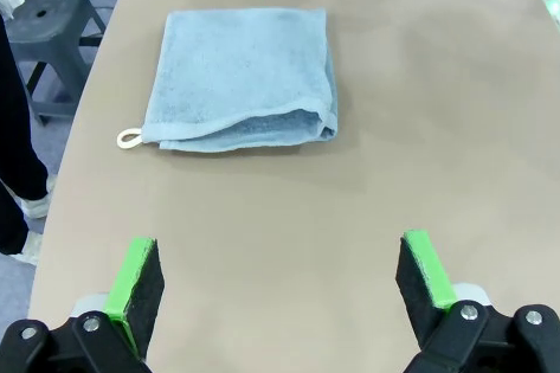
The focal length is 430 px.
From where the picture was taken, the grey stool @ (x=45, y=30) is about 1165 millimeters away.
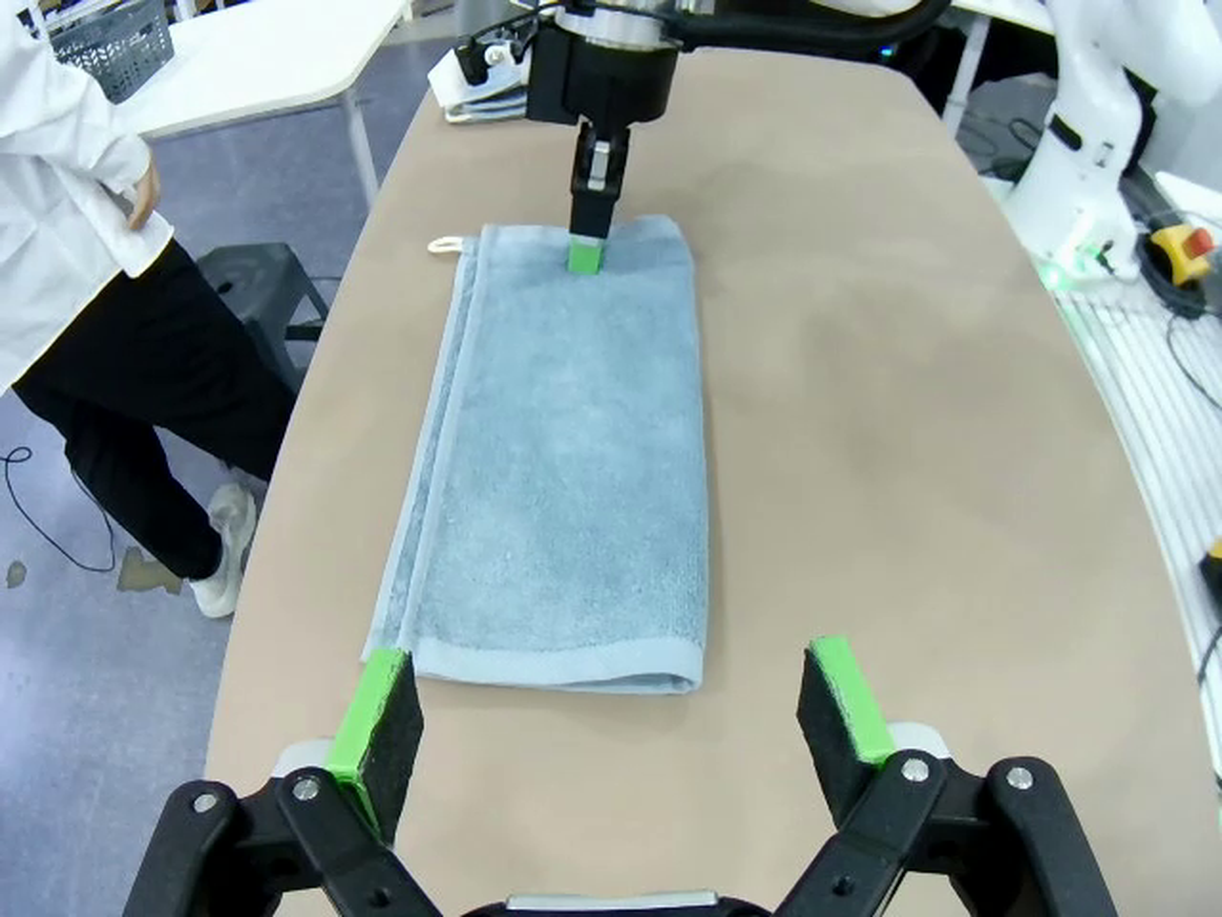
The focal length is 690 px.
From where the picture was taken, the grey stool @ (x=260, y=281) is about 1215 millimeters away.
